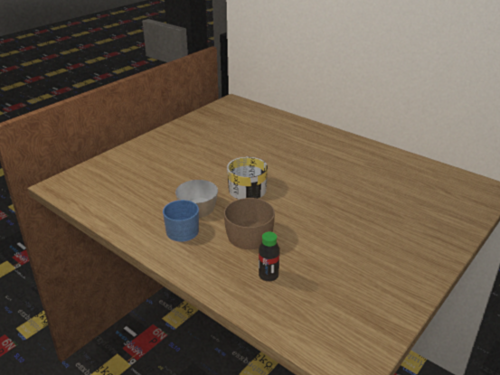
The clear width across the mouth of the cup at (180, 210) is 8 cm.
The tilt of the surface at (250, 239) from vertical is 6°.
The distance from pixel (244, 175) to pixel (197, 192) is 15 cm.
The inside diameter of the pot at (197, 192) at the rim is 10 cm.
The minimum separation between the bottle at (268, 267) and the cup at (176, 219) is 19 cm.
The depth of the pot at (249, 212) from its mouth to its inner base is 6 cm.
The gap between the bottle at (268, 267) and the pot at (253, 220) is 6 cm.
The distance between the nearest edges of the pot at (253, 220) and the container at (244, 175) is 9 cm.
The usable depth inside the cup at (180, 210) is 6 cm.
